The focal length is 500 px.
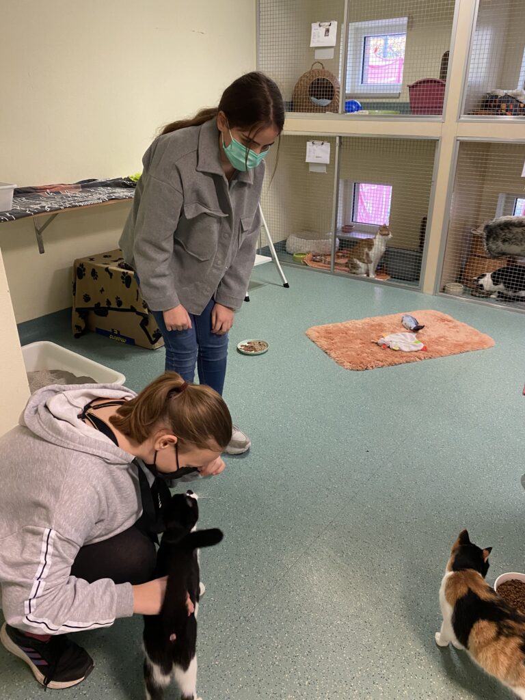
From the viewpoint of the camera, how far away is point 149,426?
37.8 inches

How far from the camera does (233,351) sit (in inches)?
104

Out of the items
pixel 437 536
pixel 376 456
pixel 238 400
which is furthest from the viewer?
pixel 238 400

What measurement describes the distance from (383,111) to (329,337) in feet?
5.29

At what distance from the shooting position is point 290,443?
6.28 feet

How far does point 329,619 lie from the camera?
4.15 feet

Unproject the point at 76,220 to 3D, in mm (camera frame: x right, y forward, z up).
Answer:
(-1027, 2787, 717)

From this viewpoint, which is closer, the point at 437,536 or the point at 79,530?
the point at 79,530

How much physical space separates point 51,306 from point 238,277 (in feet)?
5.47

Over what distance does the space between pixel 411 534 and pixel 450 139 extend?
95.9 inches

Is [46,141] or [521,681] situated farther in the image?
[46,141]

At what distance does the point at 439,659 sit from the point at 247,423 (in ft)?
3.51

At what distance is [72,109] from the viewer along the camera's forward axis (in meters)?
2.61

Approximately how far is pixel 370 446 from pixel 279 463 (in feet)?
1.19

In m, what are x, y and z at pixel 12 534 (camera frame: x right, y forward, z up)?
(-0.43, 0.87, -0.32)

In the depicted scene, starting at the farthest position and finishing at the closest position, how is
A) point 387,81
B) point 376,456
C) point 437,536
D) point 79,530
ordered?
point 387,81
point 376,456
point 437,536
point 79,530

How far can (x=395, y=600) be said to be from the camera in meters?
1.31

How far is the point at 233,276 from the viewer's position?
5.11 ft

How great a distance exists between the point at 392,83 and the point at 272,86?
3034mm

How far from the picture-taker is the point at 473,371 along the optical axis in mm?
2432

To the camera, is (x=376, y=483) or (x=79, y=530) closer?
(x=79, y=530)

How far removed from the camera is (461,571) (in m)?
1.15

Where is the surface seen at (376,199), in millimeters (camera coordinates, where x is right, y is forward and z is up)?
(925, 4094, 1220)
